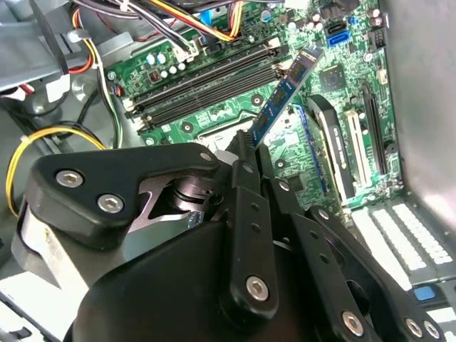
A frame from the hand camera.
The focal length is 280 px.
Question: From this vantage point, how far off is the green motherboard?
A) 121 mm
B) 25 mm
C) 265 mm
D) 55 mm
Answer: C) 265 mm

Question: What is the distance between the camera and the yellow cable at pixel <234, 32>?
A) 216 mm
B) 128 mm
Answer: A) 216 mm

